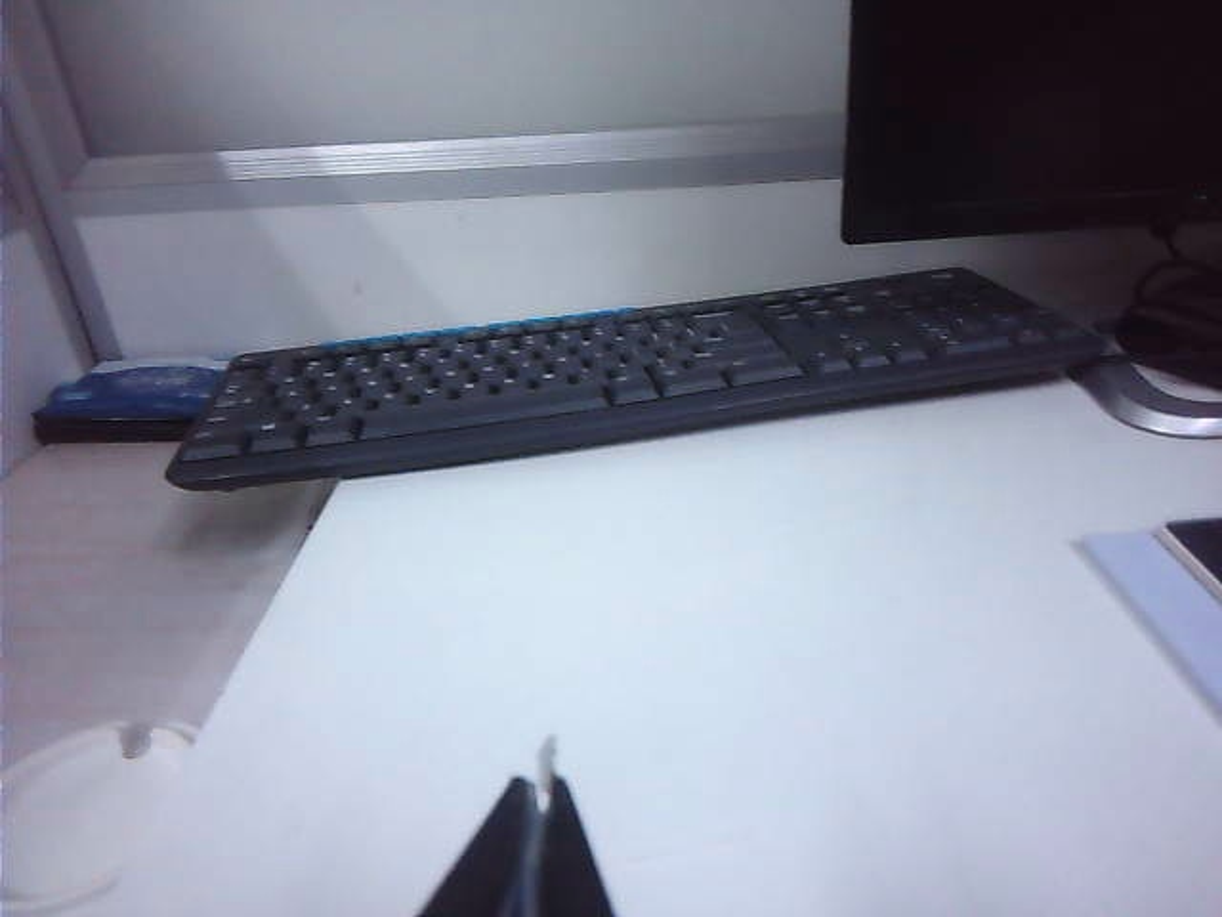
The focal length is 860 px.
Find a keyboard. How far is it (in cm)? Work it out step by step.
Position in the image: (426, 400)
Edges: (191, 428), (1067, 321)
Apparent size = sqrt((1067 - 191)^2 + (428 - 321)^2) = 883 px
Real size ≈ 42.7 cm
Distance from the camera = focal length * real size / apparent size = 860 * 42.7 / 883 = 41.6 cm
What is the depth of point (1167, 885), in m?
0.200
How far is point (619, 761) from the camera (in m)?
0.242
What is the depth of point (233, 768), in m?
0.247
